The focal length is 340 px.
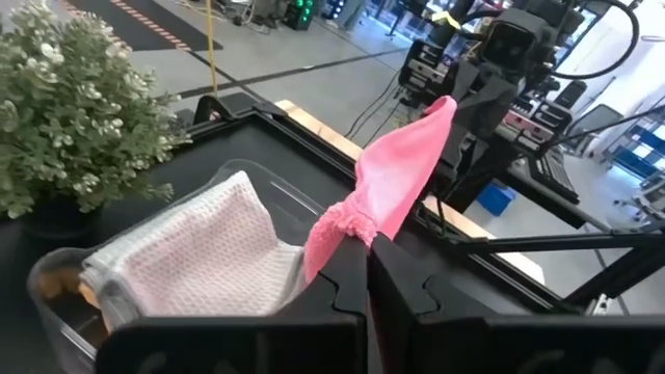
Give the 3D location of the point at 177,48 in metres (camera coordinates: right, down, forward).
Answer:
(-1.340, -1.205, 2.832)

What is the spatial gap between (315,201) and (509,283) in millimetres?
394

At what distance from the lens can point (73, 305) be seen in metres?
0.30

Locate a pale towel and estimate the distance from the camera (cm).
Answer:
[203, 264], 34.6 cm

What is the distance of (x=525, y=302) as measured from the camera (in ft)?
2.02

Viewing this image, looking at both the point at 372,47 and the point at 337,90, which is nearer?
the point at 337,90

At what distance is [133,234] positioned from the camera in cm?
29.4

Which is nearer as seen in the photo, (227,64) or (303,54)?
(227,64)

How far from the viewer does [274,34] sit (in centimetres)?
433.2

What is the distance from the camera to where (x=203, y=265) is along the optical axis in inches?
13.60

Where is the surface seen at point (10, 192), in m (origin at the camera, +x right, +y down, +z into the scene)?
(-0.231, 0.002, 0.238)

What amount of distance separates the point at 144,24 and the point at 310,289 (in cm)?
359.4

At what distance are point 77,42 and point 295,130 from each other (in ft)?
1.62

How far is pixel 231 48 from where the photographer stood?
337.4cm

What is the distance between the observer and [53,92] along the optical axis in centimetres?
23.6

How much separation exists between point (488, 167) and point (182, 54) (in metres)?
2.71

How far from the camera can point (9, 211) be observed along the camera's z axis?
0.776 ft

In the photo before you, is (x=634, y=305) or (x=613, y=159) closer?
(x=634, y=305)
